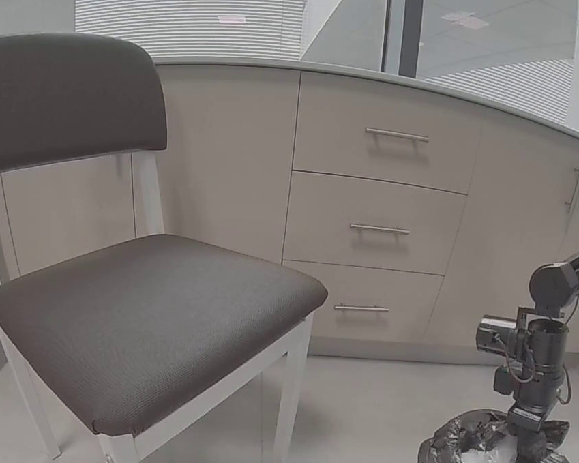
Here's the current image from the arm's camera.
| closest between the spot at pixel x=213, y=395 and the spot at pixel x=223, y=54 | The spot at pixel x=213, y=395 |
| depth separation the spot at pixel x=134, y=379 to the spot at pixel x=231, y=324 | 103 millimetres |
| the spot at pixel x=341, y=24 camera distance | 1229 millimetres |
